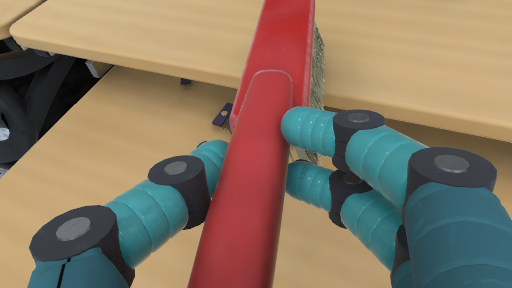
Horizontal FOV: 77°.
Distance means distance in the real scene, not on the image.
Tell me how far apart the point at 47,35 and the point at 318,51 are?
31.3 cm

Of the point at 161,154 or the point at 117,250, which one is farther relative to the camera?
the point at 161,154

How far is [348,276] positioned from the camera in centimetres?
27.3

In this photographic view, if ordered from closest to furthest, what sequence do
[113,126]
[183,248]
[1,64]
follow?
1. [183,248]
2. [113,126]
3. [1,64]

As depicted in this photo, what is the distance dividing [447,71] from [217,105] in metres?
0.258

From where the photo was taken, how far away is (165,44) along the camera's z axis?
0.336 meters

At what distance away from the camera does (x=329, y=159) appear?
13.77 inches

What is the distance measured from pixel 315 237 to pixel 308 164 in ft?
0.627

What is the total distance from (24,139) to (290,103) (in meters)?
0.606

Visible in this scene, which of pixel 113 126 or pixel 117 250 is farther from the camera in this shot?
pixel 113 126

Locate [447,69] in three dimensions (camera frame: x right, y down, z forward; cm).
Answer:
(16.2, -6.3, 27.3)

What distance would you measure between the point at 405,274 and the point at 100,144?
1.278 ft

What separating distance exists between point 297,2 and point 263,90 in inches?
4.01

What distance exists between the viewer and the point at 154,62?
32.4cm

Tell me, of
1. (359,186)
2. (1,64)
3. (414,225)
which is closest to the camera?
(414,225)

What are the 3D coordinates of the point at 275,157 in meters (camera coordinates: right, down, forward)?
(0.007, 0.005, 0.111)

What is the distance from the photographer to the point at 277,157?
11.1 centimetres

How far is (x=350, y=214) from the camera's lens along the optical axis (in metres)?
0.104

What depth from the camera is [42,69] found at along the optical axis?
0.538 m

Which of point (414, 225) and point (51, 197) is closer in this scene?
point (414, 225)

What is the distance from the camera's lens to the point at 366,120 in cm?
10.0

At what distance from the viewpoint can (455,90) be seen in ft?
0.843

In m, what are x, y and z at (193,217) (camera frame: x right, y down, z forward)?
(-0.020, 0.024, 0.105)
